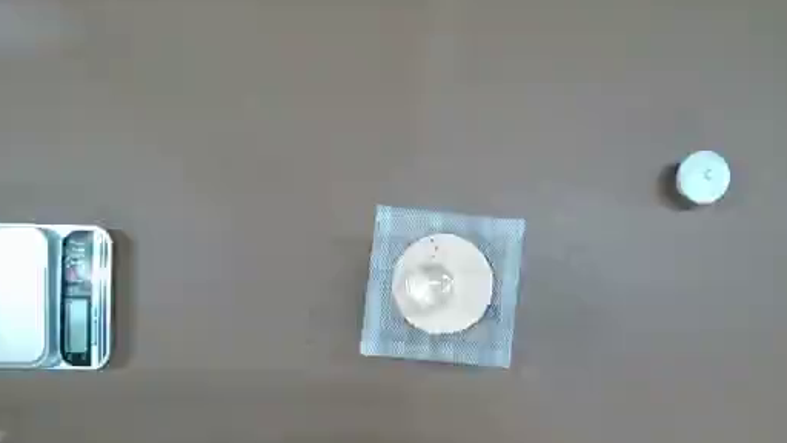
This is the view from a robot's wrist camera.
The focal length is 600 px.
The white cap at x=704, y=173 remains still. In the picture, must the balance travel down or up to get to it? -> up
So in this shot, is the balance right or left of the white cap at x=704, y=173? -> left
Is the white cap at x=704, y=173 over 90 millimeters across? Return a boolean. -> false
